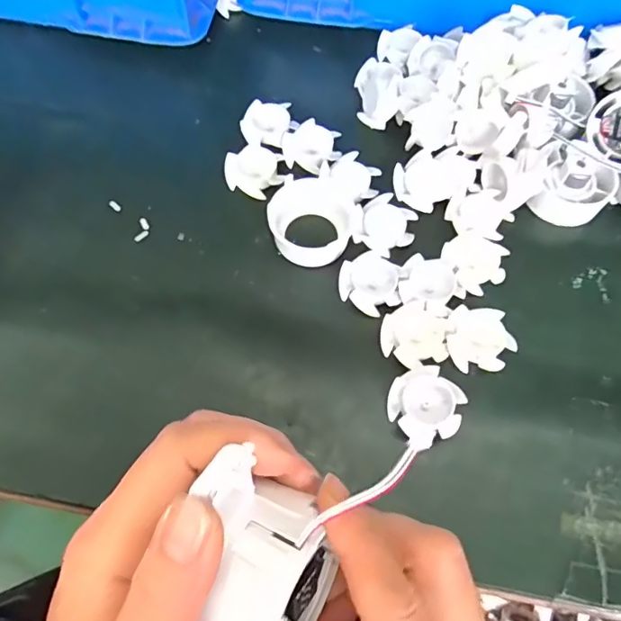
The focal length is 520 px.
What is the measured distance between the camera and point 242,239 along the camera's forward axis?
0.341 meters

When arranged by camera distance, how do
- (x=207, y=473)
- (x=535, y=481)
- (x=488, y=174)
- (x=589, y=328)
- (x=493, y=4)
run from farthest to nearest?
(x=493, y=4)
(x=488, y=174)
(x=589, y=328)
(x=535, y=481)
(x=207, y=473)

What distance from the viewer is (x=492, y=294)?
326 millimetres

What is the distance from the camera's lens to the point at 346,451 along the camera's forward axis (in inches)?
11.23

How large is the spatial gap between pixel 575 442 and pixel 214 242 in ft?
0.809

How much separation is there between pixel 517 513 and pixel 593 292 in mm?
151

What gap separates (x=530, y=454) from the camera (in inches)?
11.09

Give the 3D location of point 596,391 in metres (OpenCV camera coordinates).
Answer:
(0.166, 0.047, 0.299)

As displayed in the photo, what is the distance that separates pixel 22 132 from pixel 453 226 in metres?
0.317

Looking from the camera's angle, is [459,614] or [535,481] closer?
[459,614]

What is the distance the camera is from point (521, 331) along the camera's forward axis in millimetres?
313

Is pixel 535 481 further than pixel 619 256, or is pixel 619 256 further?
pixel 619 256

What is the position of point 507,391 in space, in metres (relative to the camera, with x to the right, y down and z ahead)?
(0.114, 0.047, 0.298)

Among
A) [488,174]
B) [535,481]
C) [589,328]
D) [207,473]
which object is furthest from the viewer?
[488,174]

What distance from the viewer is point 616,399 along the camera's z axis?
0.976 feet

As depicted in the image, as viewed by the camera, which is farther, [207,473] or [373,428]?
[373,428]

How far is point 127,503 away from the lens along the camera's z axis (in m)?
0.156

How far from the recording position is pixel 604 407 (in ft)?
0.968

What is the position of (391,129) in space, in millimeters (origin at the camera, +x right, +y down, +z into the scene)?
(59, -134, 380)

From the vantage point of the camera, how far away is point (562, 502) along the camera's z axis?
272 millimetres

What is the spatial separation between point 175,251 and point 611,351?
0.908 ft

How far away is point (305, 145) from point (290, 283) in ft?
0.363

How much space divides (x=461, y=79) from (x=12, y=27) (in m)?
0.370
